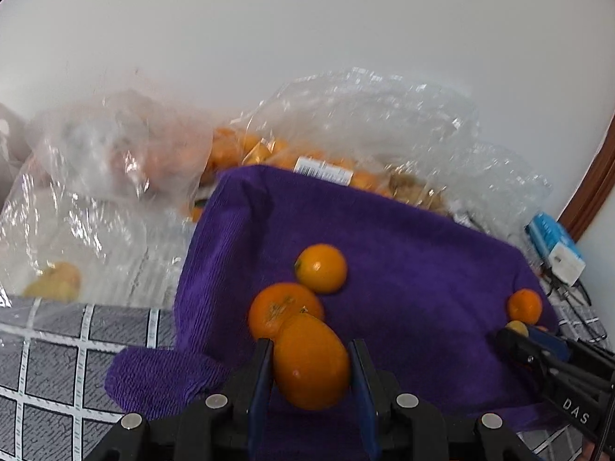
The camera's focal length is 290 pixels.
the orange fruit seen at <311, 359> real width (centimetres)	2.9
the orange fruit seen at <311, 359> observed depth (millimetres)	100
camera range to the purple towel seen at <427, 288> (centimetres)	23.8
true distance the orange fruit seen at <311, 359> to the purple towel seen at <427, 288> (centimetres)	17.3
